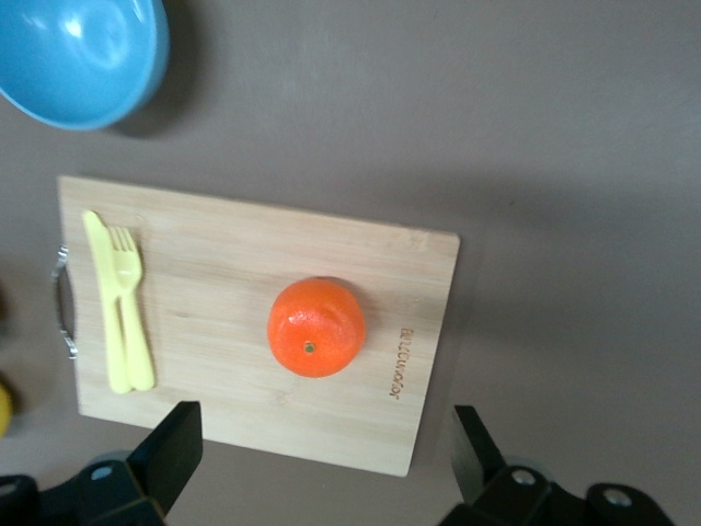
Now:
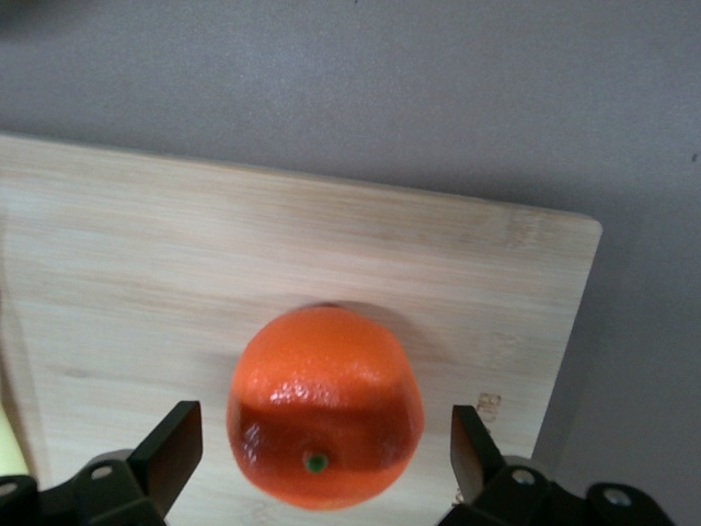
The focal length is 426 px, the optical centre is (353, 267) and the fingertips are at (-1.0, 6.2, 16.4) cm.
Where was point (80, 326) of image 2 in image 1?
[186, 288]
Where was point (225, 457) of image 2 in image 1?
[262, 364]
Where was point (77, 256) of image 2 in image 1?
[187, 251]
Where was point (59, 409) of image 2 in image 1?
[172, 335]
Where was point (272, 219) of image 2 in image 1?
[290, 233]
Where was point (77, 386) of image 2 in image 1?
[182, 322]
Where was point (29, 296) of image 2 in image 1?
[160, 272]
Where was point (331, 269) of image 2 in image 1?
[320, 259]
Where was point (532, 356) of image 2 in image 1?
[428, 308]
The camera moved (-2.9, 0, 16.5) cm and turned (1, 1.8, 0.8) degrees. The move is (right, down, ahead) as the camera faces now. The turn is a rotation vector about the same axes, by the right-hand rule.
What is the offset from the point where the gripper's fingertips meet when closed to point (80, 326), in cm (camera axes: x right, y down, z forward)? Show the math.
Same point in image 1: (186, 288)
Lens distortion: small
Without the rotation = (186, 288) rotated by (-1, -1.8, -0.8) degrees = (171, 298)
Parallax in x = 171 - 80 = 91 px
Pixels from centre = 171 - 353 = -182 px
Depth = (focal length * move right - pixels from centre * move ahead) / parallax = (426 * (-2.9) - (-182) * 16.5) / 91 = (-1235.4 - (-3003)) / 91 = 1767.6 / 91 = 19.4 cm
Right of the camera = (x - centre x) * depth / focal length = (80 - 353) * 19.4 / 426 = -12.4 cm
Down from the camera = (y - centre y) * depth / focal length = (326 - 267) * 19.4 / 426 = 2.7 cm
Offset = (right, down, depth) - fingertips = (-12.4, 2.7, 19.4) - (-1.0, 6.2, 16.4) = (-11.4, -3.5, 3.0) cm
If I closed now, would that point be between the fingertips? no
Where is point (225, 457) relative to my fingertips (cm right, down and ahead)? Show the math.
Same point in image 1: (262, 364)
Lens distortion: small
Without the rotation = (262, 364) rotated by (-1, -1.8, -0.8) degrees = (249, 374)
Parallax in y = 374 - 457 = -83 px
Pixels from centre = 374 - 267 = 107 px
Depth = (focal length * move down - pixels from centre * move ahead) / parallax = (426 * 0 - 107 * 16.5) / (-83) = (0 - 1765.5) / (-83) = -1765.5 / (-83) = 21.3 cm
Right of the camera = (x - centre x) * depth / focal length = (225 - 353) * 21.3 / 426 = -6.4 cm
Down from the camera = (y - centre y) * depth / focal length = (457 - 267) * 21.3 / 426 = 9.5 cm
Offset = (right, down, depth) - fingertips = (-6.4, 9.5, 21.3) - (-1.0, 6.2, 16.4) = (-5.4, 3.3, 4.9) cm
If I closed now, would that point be between the fingertips? no
